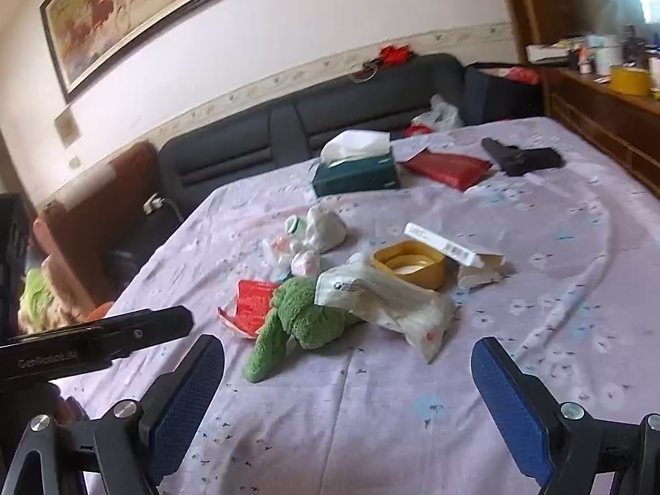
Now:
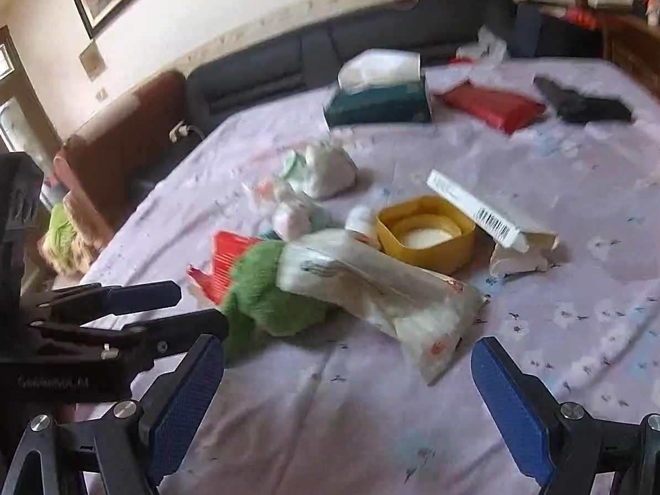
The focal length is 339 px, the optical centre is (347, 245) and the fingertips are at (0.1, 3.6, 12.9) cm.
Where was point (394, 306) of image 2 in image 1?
[397, 311]
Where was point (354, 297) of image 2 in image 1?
[369, 308]
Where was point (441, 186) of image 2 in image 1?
[416, 233]
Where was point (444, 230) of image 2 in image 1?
[421, 264]
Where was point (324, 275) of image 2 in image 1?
[350, 290]
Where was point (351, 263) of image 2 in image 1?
[368, 280]
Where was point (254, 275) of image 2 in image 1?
[293, 299]
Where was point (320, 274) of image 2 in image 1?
[347, 289]
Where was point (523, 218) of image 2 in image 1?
[478, 247]
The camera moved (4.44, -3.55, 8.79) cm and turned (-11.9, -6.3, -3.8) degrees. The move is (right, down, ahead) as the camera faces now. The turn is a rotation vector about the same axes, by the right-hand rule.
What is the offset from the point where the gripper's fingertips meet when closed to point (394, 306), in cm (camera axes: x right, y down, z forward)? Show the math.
Match in image 1: (397, 311)
Lens distortion: small
With the camera's turn undone = (397, 311) rotated by (11.9, 6.3, 3.8) degrees = (432, 245)
Shift in y = 245 − 306 = -61 px
Pixels from centre = 245 − 245 = 0 px
Depth = (focal length × move down − pixels from centre × move ahead) ÷ shift = (339 × (-3.55) − 0 × 8.79) ÷ (-61) = (-1203.45 − 0) ÷ (-61) = -1203.45 ÷ (-61) = 19.7 cm
Right of the camera = (x − centre x) × depth ÷ focal length = (394 − 347) × 19.7 ÷ 339 = 2.7 cm
Down from the camera = (y − centre y) × depth ÷ focal length = (306 − 245) × 19.7 ÷ 339 = 3.5 cm
From the fingertips = (right, down, depth) − fingertips = (2.7, 3.5, 19.7) − (0.1, 3.6, 12.9) = (2.6, -0.1, 6.8) cm
Between the fingers? no
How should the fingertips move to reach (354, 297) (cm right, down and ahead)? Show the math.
Match in image 1: (369, 308)
Lens distortion: small
With the camera's turn undone = (369, 308) rotated by (11.9, 6.3, 3.8) degrees = (404, 240)
Shift in y = 240 − 297 = -57 px
Pixels from centre = 240 − 245 = -5 px
Depth = (focal length × move down − pixels from centre × move ahead) ÷ shift = (339 × (-3.55) − (-5) × 8.79) ÷ (-57) = (-1203.45 − (-43.95)) ÷ (-57) = -1159.5 ÷ (-57) = 20.3 cm
Right of the camera = (x − centre x) × depth ÷ focal length = (354 − 347) × 20.3 ÷ 339 = 0.4 cm
Down from the camera = (y − centre y) × depth ÷ focal length = (297 − 245) × 20.3 ÷ 339 = 3.1 cm
From the fingertips = (right, down, depth) − fingertips = (0.4, 3.1, 20.3) − (0.1, 3.6, 12.9) = (0.3, -0.5, 7.4) cm
Between the fingers? no
